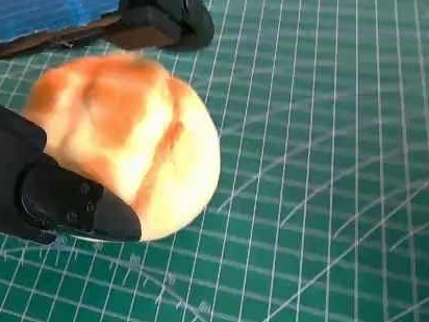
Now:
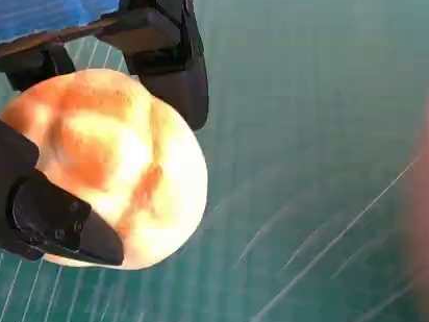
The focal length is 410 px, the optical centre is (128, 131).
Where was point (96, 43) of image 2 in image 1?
out of view
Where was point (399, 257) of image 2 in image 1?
out of view
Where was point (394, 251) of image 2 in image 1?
out of view
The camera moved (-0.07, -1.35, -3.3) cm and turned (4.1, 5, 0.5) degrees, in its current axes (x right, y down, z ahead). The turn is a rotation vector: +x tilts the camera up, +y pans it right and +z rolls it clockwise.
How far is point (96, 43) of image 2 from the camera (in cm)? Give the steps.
In image 1: out of view, so can't triangulate
Depth ~ 30.1 cm
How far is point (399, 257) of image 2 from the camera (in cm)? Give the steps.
In image 1: out of view, so can't triangulate
Depth ~ 19.6 cm
